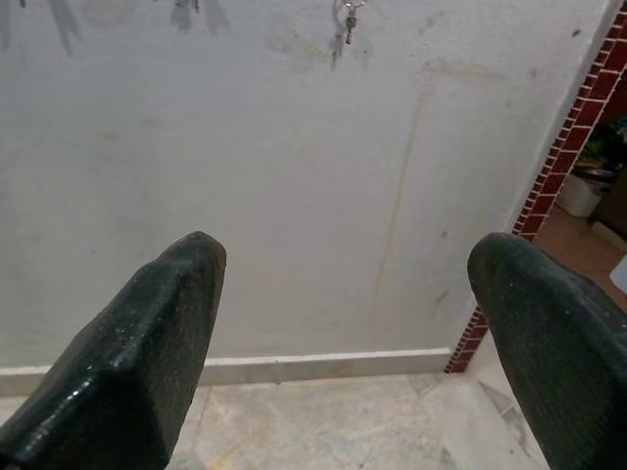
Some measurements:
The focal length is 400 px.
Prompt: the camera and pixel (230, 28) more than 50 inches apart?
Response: nope

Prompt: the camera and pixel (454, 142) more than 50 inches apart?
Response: nope

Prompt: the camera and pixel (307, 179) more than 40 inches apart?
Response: nope

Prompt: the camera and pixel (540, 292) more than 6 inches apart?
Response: nope

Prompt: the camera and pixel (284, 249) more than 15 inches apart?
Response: yep

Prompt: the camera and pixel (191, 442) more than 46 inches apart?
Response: nope

